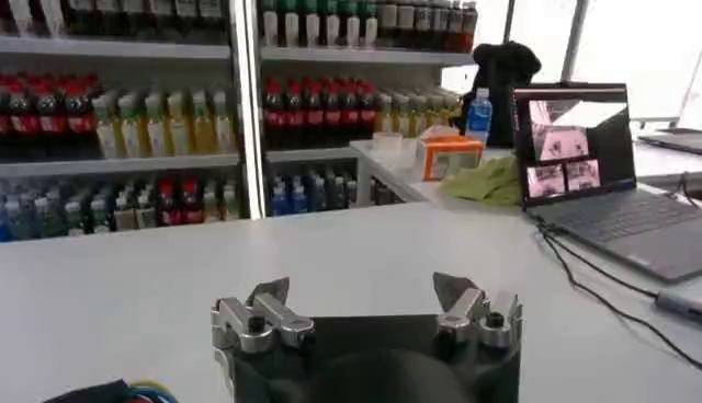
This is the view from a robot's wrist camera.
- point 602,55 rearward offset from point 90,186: 1.04 meters
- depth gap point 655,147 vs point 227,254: 0.85 meters
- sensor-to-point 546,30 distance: 2.23 meters
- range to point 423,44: 1.44 meters
